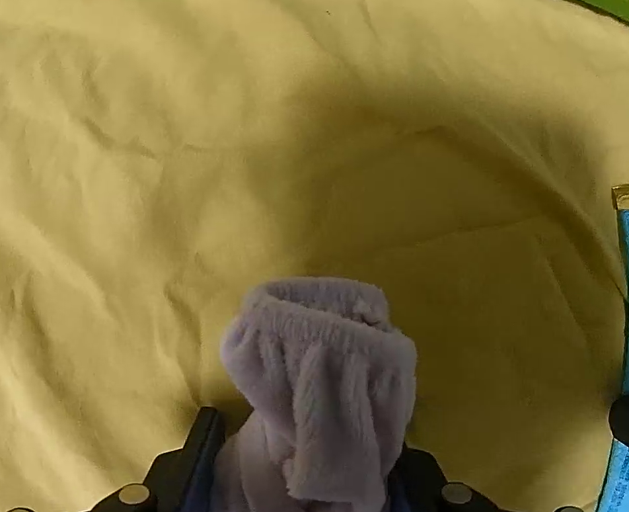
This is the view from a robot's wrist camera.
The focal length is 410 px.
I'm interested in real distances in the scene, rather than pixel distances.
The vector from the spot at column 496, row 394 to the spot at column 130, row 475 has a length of 12.7 centimetres.
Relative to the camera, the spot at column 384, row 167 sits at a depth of 12.2 centimetres.
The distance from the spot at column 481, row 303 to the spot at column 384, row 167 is 5.1 centimetres.
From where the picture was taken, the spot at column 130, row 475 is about 11.4 centimetres away.
